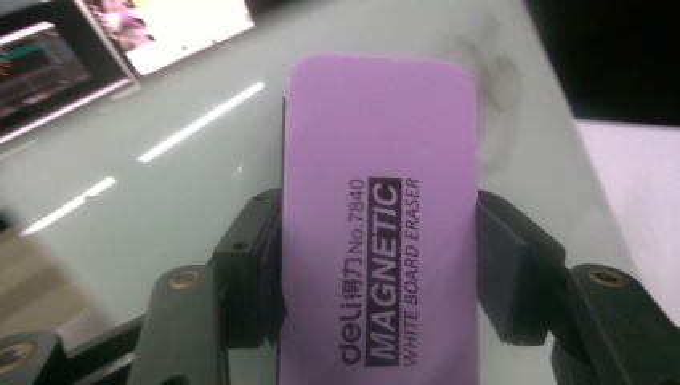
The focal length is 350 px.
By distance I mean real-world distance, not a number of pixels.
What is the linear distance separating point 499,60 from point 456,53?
0.03 metres

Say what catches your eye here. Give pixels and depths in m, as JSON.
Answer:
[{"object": "purple eraser", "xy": [382, 223], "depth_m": 0.081}]

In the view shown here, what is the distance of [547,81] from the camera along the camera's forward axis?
0.567 ft

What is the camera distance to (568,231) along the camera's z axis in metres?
0.19

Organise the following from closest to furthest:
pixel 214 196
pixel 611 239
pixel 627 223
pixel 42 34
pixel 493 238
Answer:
pixel 493 238, pixel 214 196, pixel 611 239, pixel 627 223, pixel 42 34

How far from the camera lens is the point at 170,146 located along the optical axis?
0.309 ft

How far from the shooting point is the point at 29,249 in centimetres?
106.0

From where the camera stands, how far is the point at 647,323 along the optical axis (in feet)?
0.18

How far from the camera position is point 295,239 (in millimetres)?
79

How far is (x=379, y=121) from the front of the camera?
0.08 m

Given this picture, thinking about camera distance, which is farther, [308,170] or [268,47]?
[268,47]

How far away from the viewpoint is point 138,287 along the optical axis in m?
0.09

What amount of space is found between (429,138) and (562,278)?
0.04 m

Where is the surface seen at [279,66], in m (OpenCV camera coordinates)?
(-0.019, -0.040, 0.110)

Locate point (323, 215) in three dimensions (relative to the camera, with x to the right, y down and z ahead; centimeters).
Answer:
(-0.4, 0.5, 8.0)

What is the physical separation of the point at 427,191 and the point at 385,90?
0.086 feet

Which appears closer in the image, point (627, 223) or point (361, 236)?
point (361, 236)

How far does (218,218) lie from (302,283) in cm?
3.0
